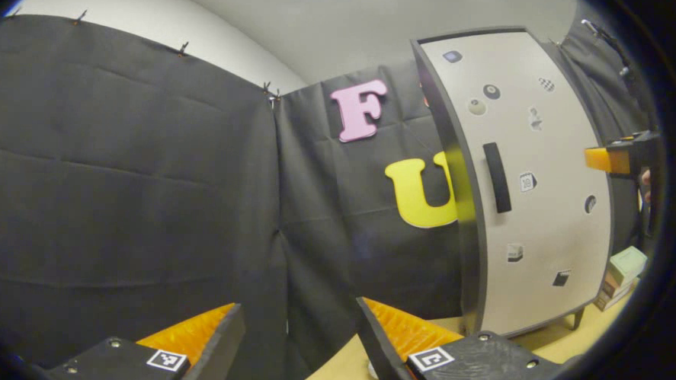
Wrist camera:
[request] Is pixel column 464, row 79 nearer to the camera than pixel column 261, row 135, or the other way round? Use a full sentence.
[reply] In this photo, of pixel column 261, row 135 and pixel column 464, row 79, the one closer to the camera is pixel column 464, row 79.
[request] Along the viewing direction, how far away is pixel column 125, row 292? (in centimetres) A rough figure will do. Use a full sentence.
[reply] The photo places pixel column 125, row 292 at a depth of 43 cm.
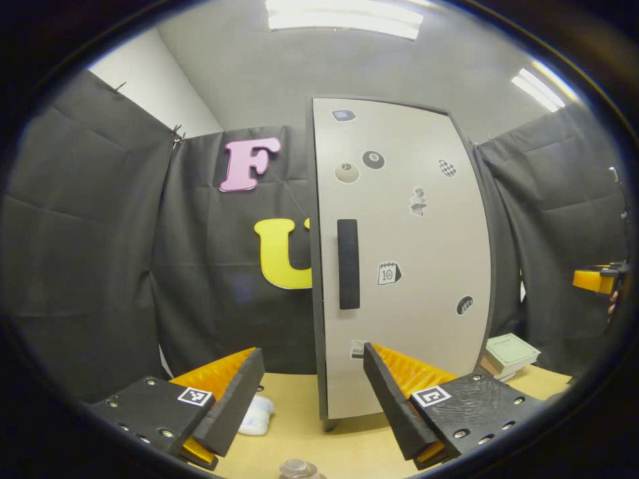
[request] Is pixel column 200, row 112 nearer to the camera than pixel column 238, row 265, or the other way round? Use a full sentence.
[reply] In this photo, of pixel column 238, row 265 and pixel column 200, row 112, the one closer to the camera is pixel column 238, row 265.
[request] Along the viewing direction, how far away is pixel column 161, row 279? (in centimetres) A rough figure will do. Use a full sentence.
[reply] The photo places pixel column 161, row 279 at a depth of 78 cm.
